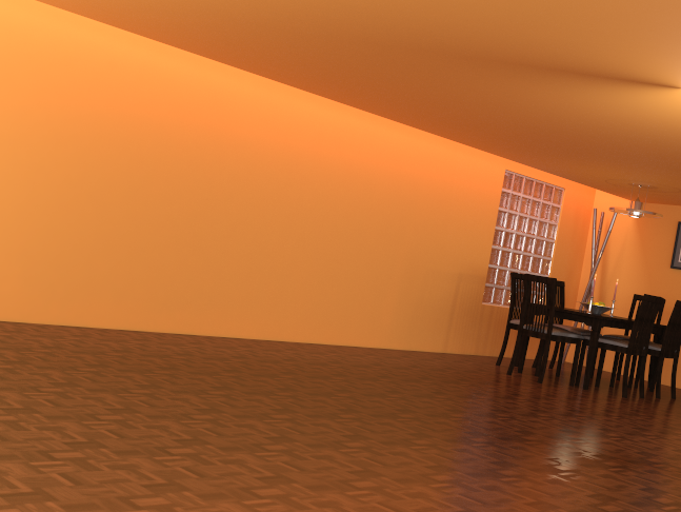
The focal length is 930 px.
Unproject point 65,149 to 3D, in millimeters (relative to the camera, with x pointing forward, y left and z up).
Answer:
(5343, 1602, 624)

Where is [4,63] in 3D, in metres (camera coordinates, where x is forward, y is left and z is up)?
(5.00, 1.84, 1.06)

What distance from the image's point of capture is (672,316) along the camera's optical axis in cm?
768

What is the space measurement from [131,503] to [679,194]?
276 inches

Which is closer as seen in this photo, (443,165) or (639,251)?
(443,165)

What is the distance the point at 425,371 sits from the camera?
21.6 feet

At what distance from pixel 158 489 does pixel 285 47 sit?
9.52 feet

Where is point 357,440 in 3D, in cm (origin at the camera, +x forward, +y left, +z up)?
(368, -6, -72)

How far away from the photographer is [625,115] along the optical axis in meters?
5.19

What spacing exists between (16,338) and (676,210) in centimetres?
676

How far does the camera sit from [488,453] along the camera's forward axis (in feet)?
12.9

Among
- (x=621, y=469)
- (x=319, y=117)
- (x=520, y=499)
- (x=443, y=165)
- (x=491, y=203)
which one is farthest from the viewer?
(x=491, y=203)

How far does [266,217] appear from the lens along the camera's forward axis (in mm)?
6564

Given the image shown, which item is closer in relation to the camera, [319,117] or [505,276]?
[319,117]

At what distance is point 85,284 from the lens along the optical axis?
18.2ft

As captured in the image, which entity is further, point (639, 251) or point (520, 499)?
point (639, 251)

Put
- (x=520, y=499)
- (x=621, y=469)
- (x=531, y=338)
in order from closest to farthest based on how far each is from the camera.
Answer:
(x=520, y=499) → (x=621, y=469) → (x=531, y=338)

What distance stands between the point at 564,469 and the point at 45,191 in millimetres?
3208

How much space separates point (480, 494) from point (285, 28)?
2.36m

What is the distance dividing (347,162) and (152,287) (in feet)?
6.39

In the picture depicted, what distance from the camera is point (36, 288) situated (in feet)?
17.5

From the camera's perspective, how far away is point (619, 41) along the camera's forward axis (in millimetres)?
3729

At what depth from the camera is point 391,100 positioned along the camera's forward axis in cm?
593
